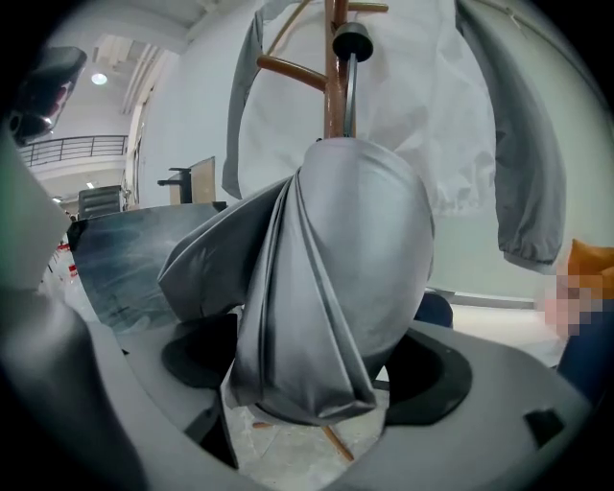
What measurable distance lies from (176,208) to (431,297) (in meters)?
0.920

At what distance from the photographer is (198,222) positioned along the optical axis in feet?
1.341

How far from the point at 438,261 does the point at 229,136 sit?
73.6 cm

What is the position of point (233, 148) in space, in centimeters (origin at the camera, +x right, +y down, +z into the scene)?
(-13.9, -18.7, 23.1)

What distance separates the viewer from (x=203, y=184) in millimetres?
544

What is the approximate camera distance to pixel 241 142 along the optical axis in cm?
19.9

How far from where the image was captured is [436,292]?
0.466 metres

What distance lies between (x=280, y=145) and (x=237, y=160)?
94mm

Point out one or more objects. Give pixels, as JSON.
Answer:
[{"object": "knob", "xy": [350, 42]}, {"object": "rack pole", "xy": [334, 92]}, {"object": "umbrella", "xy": [336, 259]}]

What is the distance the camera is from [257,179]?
0.226 meters

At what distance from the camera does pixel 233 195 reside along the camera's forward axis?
11.30 inches

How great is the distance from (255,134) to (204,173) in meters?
0.520

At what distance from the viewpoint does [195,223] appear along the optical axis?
0.400m

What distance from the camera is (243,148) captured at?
0.676 ft

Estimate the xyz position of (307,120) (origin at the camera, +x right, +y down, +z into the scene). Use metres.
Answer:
(0.002, -0.184, 0.174)

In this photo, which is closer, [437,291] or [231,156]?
[231,156]
